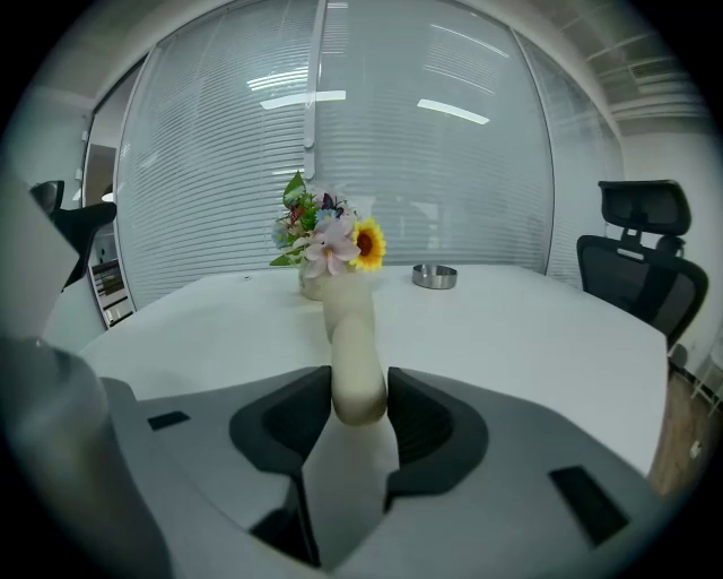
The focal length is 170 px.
[request] How far is the handle at [356, 353] from me, looking through this camera, in inches? Round it.
[reply] 4
[request] Is point [465, 294] more remote from the camera than point [355, 180]? Return a boolean.
[reply] False
[request] I'm trying to tell which is farther from the camera, point [383, 184] or point [444, 366].
[reply] point [383, 184]
[request] Tell me the distance between the camera and point [297, 290]. In inches, please. Round it.
[reply] 13
[request] Let me know the depth of point [310, 231]. In inches, please. Round it.
[reply] 9
[request] the depth at point [297, 209], in inches? Round it.
[reply] 9
[request] Distance from the handle at [356, 353] to point [297, 290], in inches? Round it.
[reply] 11
